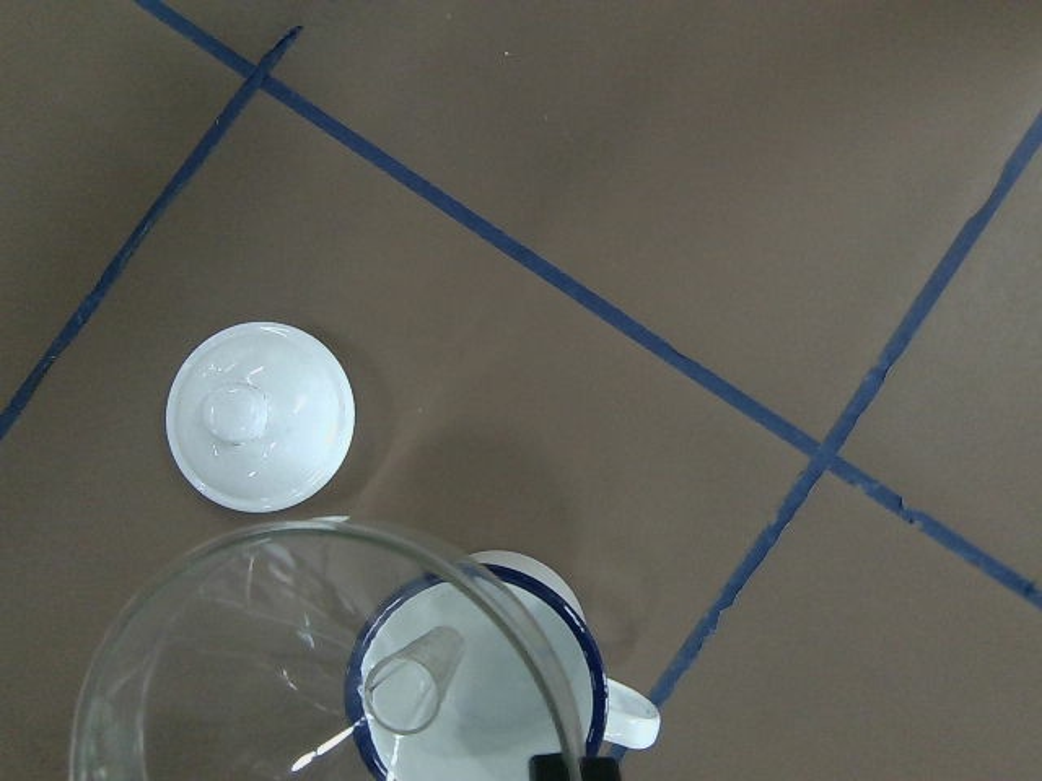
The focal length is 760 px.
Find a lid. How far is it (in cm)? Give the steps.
Pixel: (262, 402)
Edges: (260, 322), (260, 511)
Span in the image = 511 − 322 = 189 px
Real span ≈ 10.6 cm
Distance from the camera = focal length × real span / span in the image = 760 × 10.6 / 189 = 42.6 cm
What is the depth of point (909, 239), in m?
0.42
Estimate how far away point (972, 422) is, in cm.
41.0
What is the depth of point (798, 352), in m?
0.42
